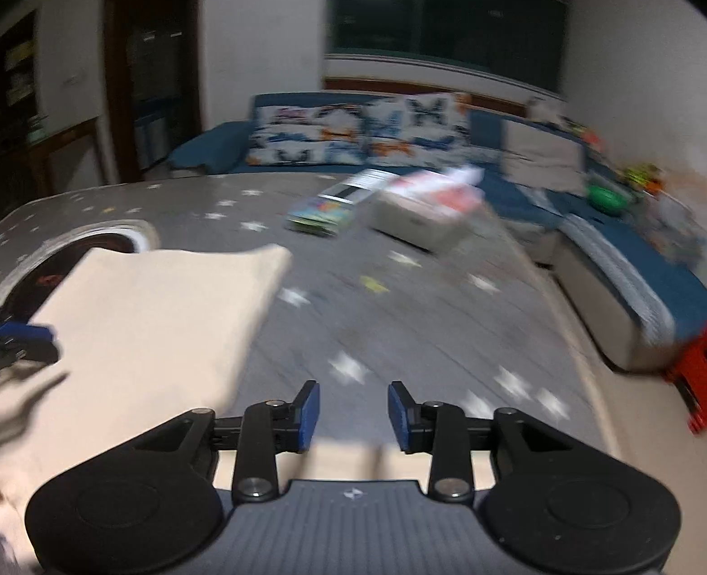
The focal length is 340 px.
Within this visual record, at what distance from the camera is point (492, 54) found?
7.182ft

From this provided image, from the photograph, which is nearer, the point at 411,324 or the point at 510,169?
the point at 411,324

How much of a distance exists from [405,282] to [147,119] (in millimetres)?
3433

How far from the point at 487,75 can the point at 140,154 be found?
292.4 cm

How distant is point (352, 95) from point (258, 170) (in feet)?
2.503

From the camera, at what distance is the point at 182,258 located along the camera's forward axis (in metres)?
0.337

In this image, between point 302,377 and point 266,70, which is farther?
point 266,70

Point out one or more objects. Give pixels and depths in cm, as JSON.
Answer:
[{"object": "table", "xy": [398, 320], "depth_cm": 28.6}]

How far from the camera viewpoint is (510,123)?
5.853 ft

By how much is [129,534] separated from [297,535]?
28 mm

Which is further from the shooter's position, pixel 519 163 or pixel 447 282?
pixel 519 163

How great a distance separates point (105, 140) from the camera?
1901 millimetres

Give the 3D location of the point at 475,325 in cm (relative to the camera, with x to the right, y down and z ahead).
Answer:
(11.0, 3.3, 28.6)

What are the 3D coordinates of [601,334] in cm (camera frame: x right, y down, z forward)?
(106.2, 18.2, 114.3)

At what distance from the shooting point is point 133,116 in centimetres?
206.0

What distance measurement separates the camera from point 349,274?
0.336 m

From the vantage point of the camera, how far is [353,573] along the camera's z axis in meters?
0.034

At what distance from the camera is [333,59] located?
205.5 cm
